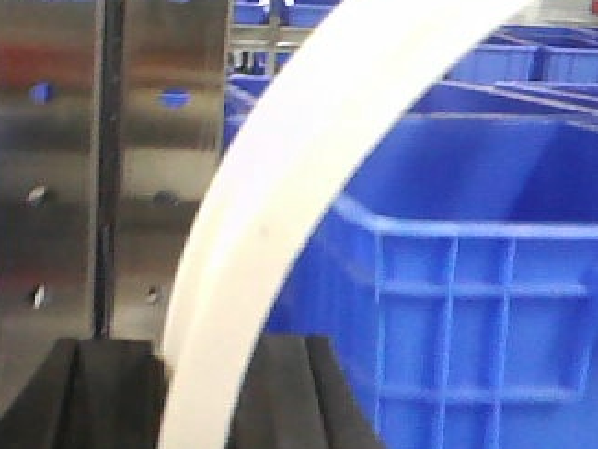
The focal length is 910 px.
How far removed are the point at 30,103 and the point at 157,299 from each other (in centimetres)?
12.6

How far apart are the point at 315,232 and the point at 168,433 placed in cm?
40.7

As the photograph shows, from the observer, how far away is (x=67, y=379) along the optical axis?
9.5cm

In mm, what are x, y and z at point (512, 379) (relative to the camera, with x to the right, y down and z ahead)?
(99, 72, 459)

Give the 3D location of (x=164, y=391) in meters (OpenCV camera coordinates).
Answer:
(-0.014, 0.017, 0.097)

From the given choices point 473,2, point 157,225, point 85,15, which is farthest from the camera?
point 157,225

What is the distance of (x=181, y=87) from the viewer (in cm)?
41.7

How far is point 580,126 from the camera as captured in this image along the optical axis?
835 mm

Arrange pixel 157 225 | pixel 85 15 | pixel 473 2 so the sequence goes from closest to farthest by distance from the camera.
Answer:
pixel 473 2, pixel 85 15, pixel 157 225

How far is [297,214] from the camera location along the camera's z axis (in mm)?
96

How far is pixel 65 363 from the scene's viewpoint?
0.326ft

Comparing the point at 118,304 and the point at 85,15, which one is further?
the point at 118,304

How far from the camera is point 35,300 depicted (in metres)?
0.428

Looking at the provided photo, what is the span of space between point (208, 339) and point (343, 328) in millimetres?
393

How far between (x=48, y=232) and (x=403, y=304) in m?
0.169

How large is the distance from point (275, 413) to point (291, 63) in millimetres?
45

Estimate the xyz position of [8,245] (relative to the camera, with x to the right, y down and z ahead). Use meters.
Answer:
(-0.135, 0.011, 0.414)

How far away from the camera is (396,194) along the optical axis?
0.847m

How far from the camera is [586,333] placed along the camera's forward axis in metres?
0.449

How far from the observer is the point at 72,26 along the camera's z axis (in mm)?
383

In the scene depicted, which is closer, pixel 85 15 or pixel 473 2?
pixel 473 2

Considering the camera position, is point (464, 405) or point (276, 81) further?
point (464, 405)
